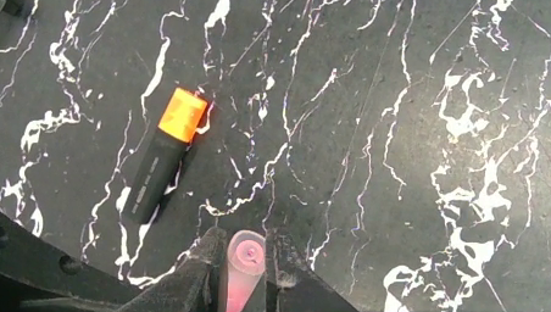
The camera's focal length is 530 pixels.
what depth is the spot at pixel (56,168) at 43.7 cm
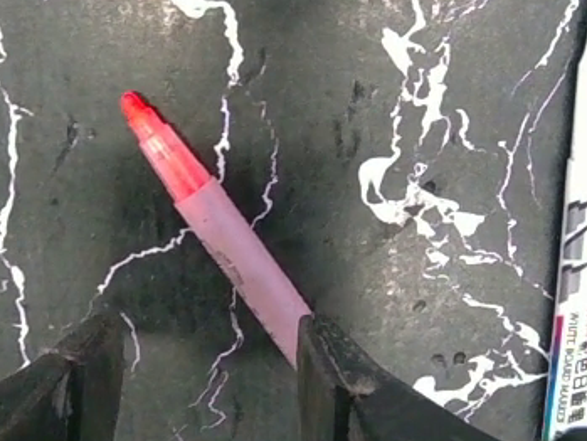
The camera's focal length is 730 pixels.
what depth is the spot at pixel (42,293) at 17.4 cm
